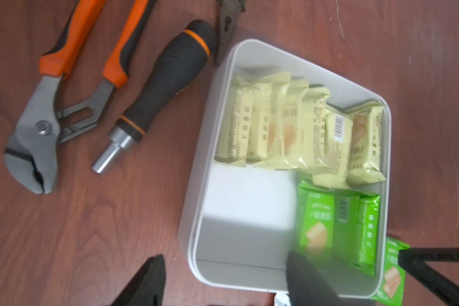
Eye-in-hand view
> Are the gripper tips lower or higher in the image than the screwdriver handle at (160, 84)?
The gripper tips are lower in the image.
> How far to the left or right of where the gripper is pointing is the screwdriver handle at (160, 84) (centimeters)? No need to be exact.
6cm to the left, approximately.
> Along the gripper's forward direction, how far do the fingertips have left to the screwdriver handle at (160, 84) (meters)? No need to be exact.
Around 0.13m forward.
